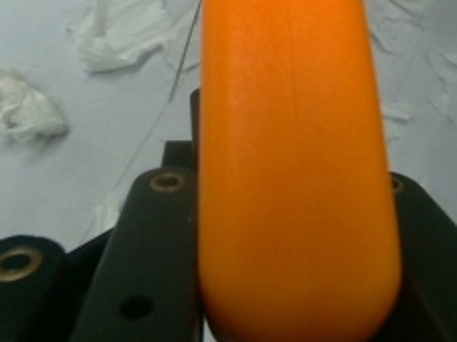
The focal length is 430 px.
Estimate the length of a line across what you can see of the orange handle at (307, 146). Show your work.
True size ≈ 3.0 cm
Edges: (200, 146), (382, 146)
Size in the image = 382 - 200 = 182 px
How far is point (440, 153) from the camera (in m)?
0.188
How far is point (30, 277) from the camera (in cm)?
6.3
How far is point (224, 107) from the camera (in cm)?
7.1
